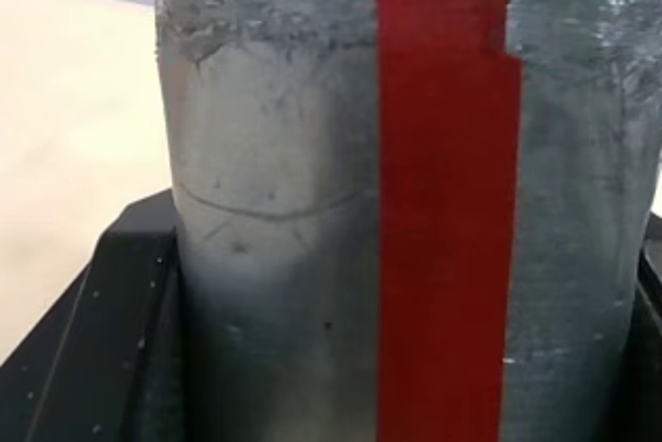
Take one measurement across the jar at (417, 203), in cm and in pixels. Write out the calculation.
Real size: about 3.9 cm
Edge pixels: (177, 203), (650, 203)
Apparent size = 650 - 177 = 473 px
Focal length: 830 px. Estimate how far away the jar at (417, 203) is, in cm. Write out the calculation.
Distance from the camera = focal length * real size / apparent size = 830 * 3.9 / 473 = 6.8 cm
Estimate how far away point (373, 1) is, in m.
0.06
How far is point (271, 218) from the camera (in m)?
0.07
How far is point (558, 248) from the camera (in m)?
0.06
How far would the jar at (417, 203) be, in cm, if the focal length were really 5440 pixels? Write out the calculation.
Distance from the camera = focal length * real size / apparent size = 5440 * 3.9 / 473 = 44.9 cm
